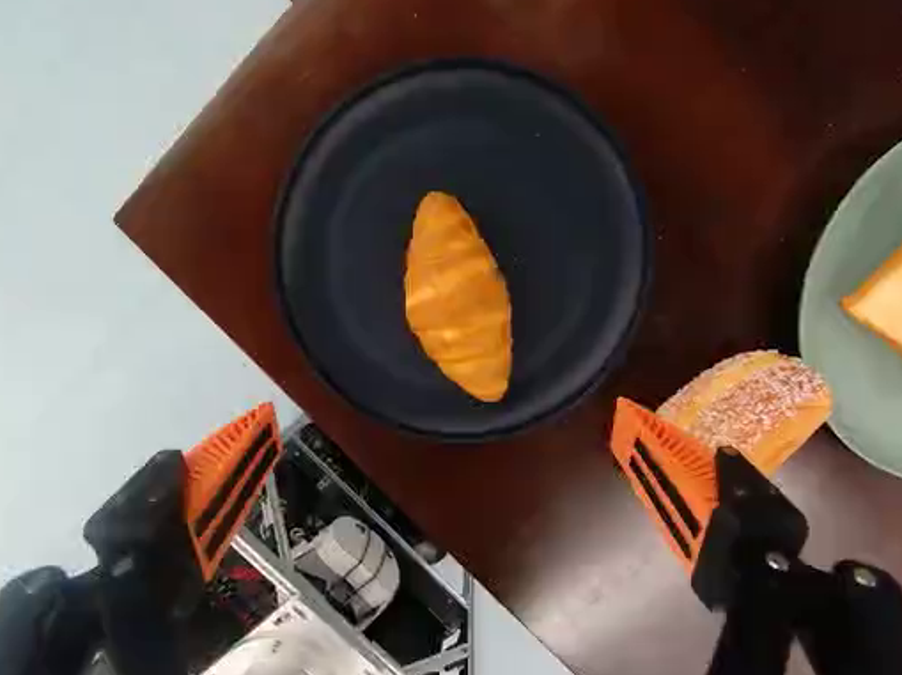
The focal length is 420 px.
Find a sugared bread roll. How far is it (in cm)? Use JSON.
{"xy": [750, 403], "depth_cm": 25.6}
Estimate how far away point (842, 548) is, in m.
0.323
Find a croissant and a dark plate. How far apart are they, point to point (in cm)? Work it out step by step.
Croissant: pixel (459, 296), depth ≈ 26.3 cm
Dark plate: pixel (573, 170), depth ≈ 28.4 cm
Difference in the image plane ≈ 11.5 cm
Depth difference = 28.4 − 26.3 = 2.1 cm
Straight-line distance = √(difference in the image plane² + depth difference²) = √(11.5² + 2.1²) = 11.7 cm
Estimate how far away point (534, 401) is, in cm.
30.8
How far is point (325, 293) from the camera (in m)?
0.309
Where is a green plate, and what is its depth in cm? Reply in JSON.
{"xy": [870, 250], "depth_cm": 28.0}
